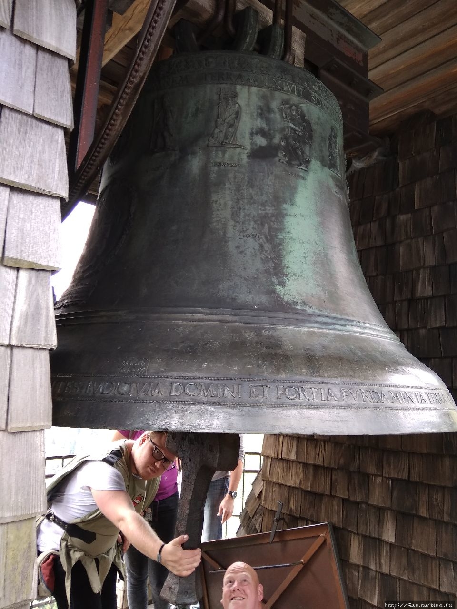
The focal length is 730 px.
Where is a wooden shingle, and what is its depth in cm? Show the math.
Pixel: (29, 389)
Edges: (28, 428), (30, 348)
Size in pixels = √((30 - 28)² + (428 - 348)²) = 80 px
Physical size ≈ 16.9 cm
Distance from the camera = focal length × physical size / size in pixels = 730 × 16.9 / 80 = 154.2 cm
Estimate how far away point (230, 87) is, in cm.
192.7
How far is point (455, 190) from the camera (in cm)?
293.9
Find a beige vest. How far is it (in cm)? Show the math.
Pixel: (100, 521)
Edges: (68, 600), (125, 441)
Size in pixels = √((125 - 68)² + (600 - 441)²) = 169 px
Physical size ≈ 60.4 cm
Distance from the camera = focal length × physical size / size in pixels = 730 × 60.4 / 169 = 260.9 cm
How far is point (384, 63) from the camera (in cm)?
284.6
